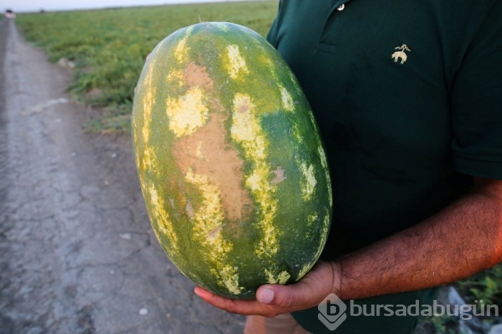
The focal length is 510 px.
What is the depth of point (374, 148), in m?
0.766
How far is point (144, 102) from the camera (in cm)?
72.5
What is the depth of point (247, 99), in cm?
67.8
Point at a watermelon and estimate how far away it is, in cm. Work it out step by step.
Position in the image: (230, 160)
Opposite edges: (194, 26), (262, 283)
Size in pixels = sqrt((262 - 194)^2 + (283 - 26)^2) = 266 px
True size ≈ 36.0 cm
Distance = focal length * true size / size in pixels = 510 * 36.0 / 266 = 69.0 cm
